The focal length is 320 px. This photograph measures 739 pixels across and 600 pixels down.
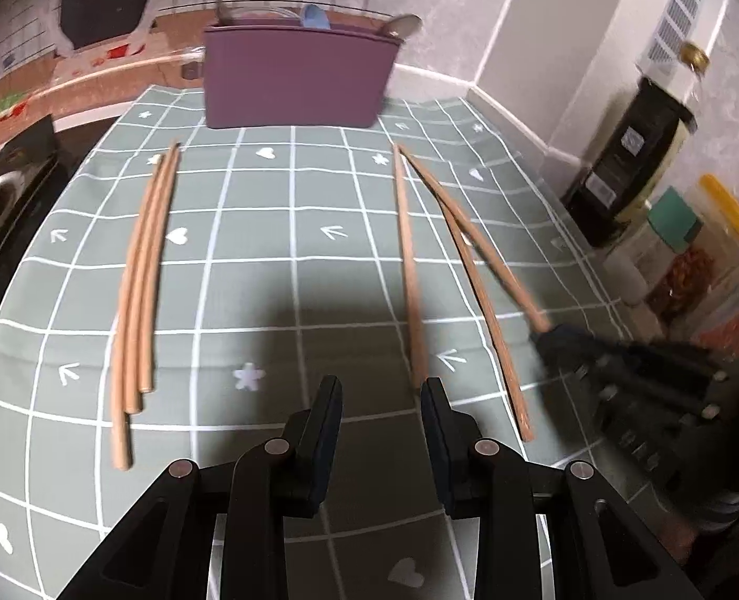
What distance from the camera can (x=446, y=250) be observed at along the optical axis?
215 mm

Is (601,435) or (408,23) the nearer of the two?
(601,435)

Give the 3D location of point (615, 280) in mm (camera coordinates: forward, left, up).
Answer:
(239, -231, 19)

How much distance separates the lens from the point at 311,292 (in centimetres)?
16.9

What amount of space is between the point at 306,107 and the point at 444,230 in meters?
0.19

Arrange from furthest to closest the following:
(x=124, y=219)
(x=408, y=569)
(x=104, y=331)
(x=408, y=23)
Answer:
(x=408, y=23) → (x=124, y=219) → (x=104, y=331) → (x=408, y=569)

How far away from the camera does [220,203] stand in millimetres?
197

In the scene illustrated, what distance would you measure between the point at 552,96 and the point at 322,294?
327 mm

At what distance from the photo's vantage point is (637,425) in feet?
0.26

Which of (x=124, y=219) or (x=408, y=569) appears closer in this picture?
(x=408, y=569)

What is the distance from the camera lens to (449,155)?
311 mm

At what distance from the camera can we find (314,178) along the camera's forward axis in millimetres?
232

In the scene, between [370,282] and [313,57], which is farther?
[313,57]

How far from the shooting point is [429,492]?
11.8cm

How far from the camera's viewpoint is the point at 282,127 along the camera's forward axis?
0.916 ft

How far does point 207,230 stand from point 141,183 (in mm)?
89

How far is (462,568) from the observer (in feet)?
0.32

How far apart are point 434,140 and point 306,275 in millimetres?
248

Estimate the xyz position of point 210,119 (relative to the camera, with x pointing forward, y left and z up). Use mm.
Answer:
(251, 156, 175)

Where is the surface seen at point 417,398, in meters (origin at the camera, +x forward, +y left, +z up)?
(0.144, -0.022, -0.046)

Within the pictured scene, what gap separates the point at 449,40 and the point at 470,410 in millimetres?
458

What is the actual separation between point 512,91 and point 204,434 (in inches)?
17.98

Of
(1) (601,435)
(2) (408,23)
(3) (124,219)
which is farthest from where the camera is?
(2) (408,23)
